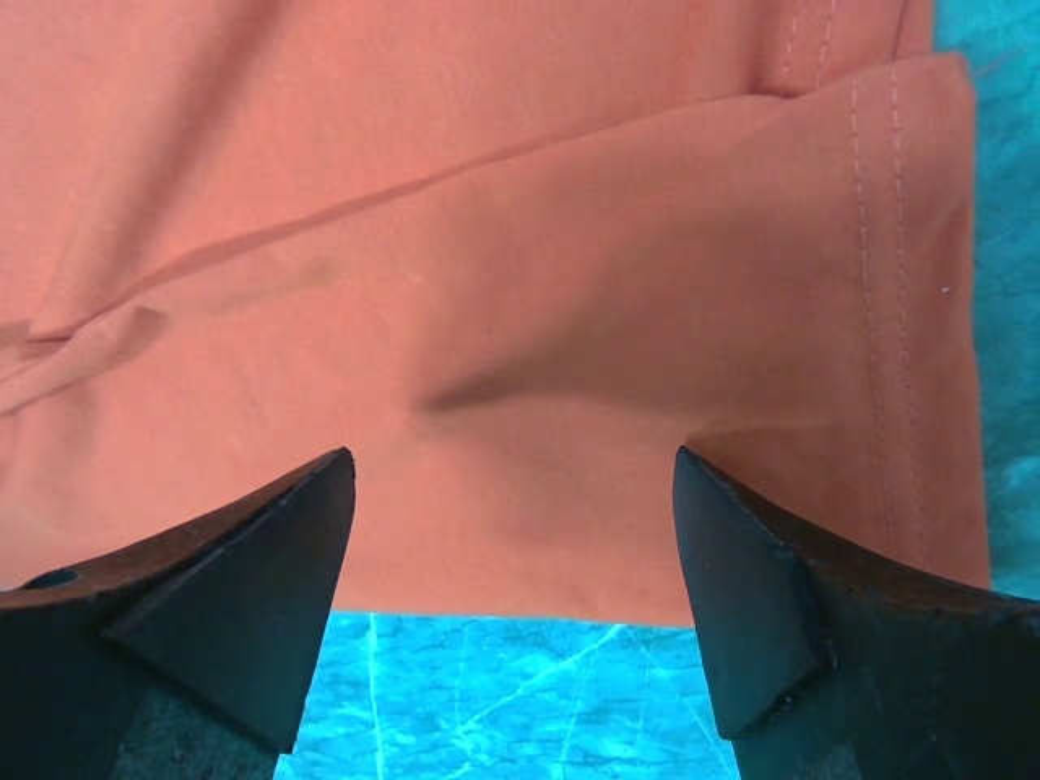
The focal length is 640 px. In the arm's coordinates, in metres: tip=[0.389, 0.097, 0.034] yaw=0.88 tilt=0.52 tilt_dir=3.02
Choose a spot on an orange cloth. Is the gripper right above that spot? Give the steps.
Orange cloth: pixel (517, 247)
Spot straight below the gripper: (536, 425)
Error right in the picture: about -0.003 m
Error up in the picture: about 0.046 m
Picture right, in the arm's axes = (cos(yaw), sin(yaw)) = (cos(0.88), sin(0.88)) = (0.637, 0.771)
Picture up, in the arm's axes = (-sin(yaw), cos(yaw)) = (-0.771, 0.637)
Move = error right * picture right + error up * picture up = -0.003 * (0.637, 0.771) + 0.046 * (-0.771, 0.637) = (-0.037, 0.027) m
Goal = tip + move = (0.389, 0.097) + (-0.037, 0.027) = (0.352, 0.124) m
Distance to move = sqrt((-0.037)^2 + 0.027^2) = 0.046 m
Lined up (within 0.02 m)? 0.046 >= 0.02, so no
